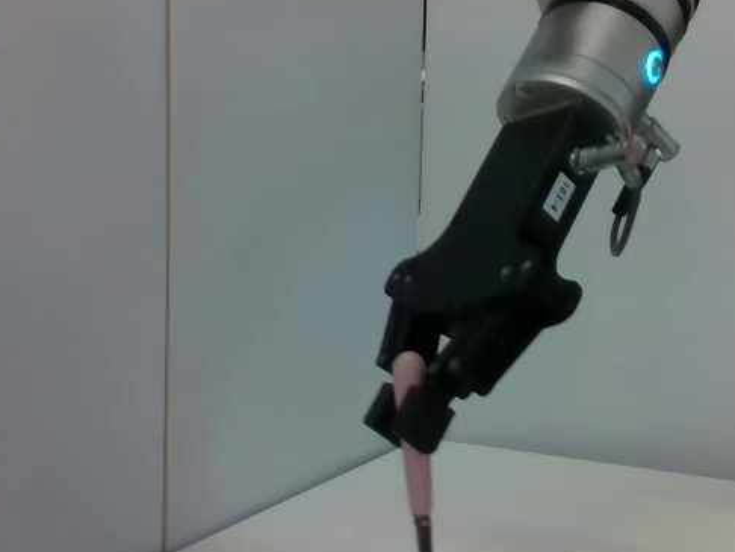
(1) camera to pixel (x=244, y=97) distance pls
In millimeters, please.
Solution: 713 mm.
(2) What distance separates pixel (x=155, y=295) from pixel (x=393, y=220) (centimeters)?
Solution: 37.7 cm.
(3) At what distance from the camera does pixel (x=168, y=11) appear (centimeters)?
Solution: 63.4 cm.
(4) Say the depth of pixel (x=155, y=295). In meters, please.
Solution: 0.631 m.
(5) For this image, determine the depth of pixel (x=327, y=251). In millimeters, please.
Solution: 838 mm.
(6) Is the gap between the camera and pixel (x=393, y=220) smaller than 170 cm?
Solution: Yes.
